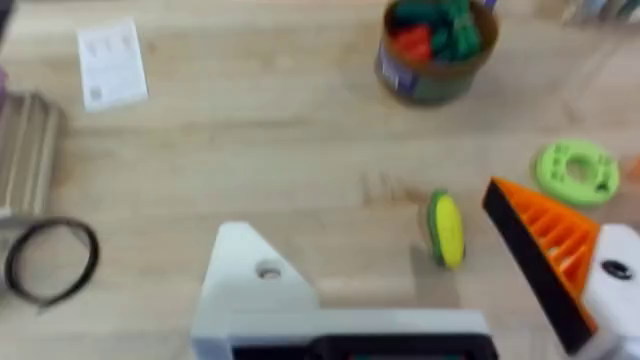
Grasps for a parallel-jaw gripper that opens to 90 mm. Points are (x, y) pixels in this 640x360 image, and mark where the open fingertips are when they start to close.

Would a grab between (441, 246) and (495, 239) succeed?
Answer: No

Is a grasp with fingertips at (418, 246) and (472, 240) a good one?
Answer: Yes

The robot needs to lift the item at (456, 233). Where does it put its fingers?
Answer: [[419, 234], [465, 228]]

